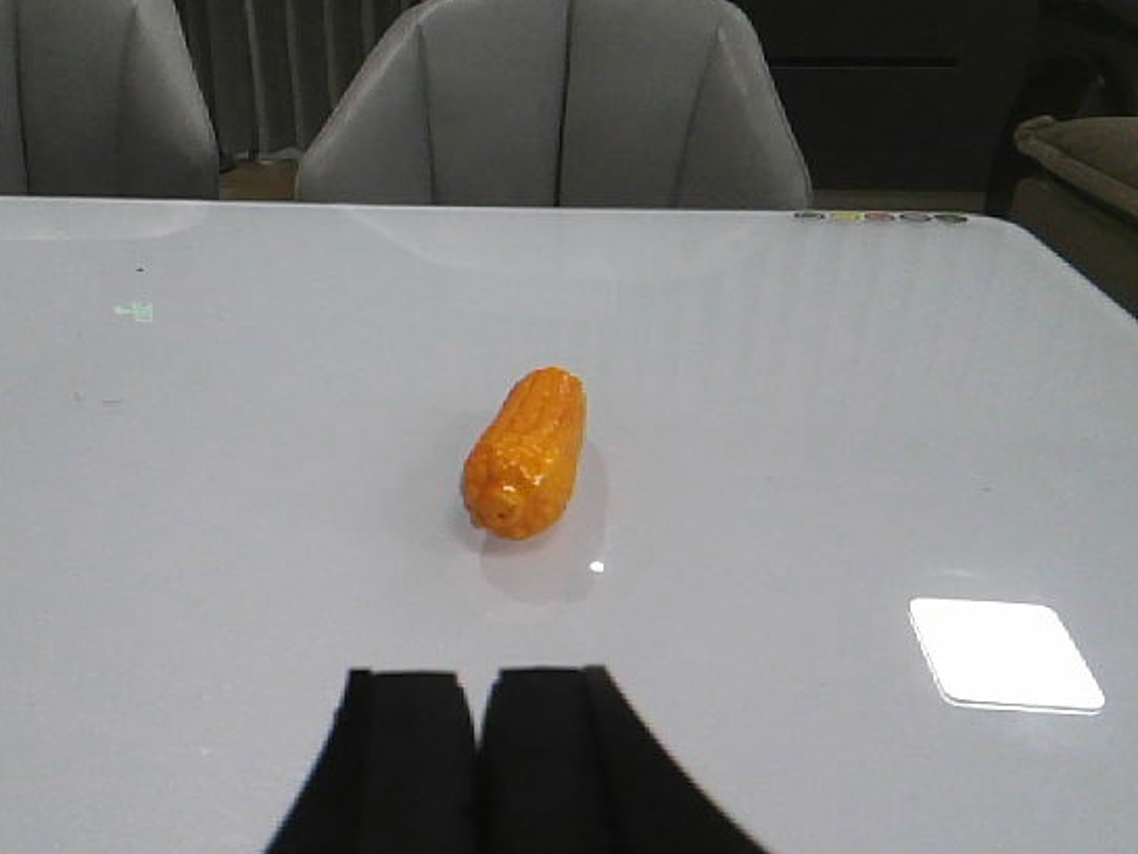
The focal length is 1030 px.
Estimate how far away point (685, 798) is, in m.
0.09
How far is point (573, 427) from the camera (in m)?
0.47
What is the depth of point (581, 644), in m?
0.39
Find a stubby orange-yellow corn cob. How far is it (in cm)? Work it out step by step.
Position in the image: (527, 452)
Endpoints: (486, 430), (577, 476)
Size in pixels = sqrt((577 - 486)**2 + (476 - 430)**2) = 102 px
Real size ~ 4.4 cm
Distance from the camera = focal length * real size / size in pixels = 1030 * 4.4 / 102 = 44.4 cm
